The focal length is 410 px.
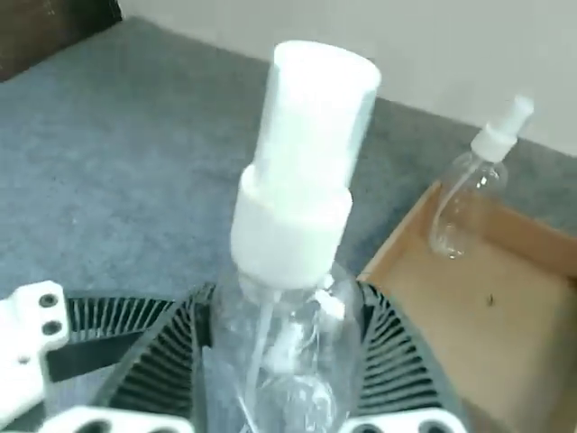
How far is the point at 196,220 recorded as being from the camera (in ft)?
1.262

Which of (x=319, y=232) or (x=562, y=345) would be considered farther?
(x=562, y=345)

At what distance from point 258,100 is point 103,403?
1.514 ft

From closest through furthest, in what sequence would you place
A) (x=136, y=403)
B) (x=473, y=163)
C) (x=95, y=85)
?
1. (x=136, y=403)
2. (x=473, y=163)
3. (x=95, y=85)

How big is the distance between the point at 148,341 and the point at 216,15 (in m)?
0.556

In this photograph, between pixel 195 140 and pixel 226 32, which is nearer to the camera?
pixel 195 140

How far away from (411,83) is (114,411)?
1.493 ft

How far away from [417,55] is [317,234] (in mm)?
405

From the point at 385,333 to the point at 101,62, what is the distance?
623mm

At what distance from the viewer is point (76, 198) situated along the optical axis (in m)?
0.412

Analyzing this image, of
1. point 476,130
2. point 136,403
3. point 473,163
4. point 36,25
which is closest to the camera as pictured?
point 136,403

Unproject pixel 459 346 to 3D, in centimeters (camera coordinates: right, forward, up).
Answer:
(11.5, 29.3, -9.3)

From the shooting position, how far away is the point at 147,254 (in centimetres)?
36.3

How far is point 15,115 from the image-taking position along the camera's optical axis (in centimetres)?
51.4

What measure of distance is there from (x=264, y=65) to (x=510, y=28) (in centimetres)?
30.3

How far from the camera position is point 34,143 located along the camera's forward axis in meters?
0.474

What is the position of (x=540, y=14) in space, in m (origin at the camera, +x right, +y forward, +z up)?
(0.203, 0.341, 0.170)

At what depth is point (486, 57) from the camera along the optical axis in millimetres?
393

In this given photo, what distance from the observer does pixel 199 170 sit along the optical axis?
0.428 m

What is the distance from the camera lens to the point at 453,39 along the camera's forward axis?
1.307 ft

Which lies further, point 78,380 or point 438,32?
point 438,32

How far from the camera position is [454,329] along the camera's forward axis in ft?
0.988

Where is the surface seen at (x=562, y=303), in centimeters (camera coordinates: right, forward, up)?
(19.8, 30.7, -6.5)
